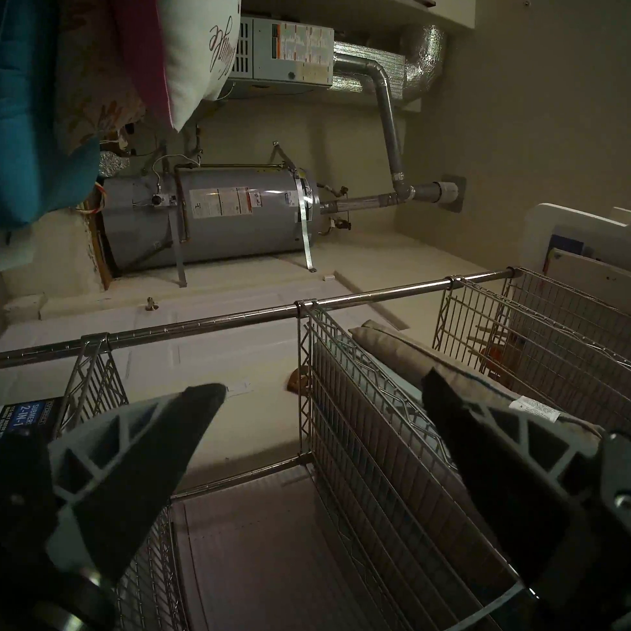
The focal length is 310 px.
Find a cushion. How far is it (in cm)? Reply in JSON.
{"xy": [24, 177], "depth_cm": 28.1}
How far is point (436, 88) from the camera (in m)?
2.401
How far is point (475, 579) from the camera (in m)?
0.279
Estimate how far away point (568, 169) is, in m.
1.617
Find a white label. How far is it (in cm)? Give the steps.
Location: (213, 202)
Endpoints: (191, 204), (251, 199)
Apparent size = √((251 − 191)² + (204 − 199)²) = 60 px
True size ≈ 38.1 cm
Distance = focal length × true size / apparent size = 310 × 38.1 / 60 = 196.8 cm
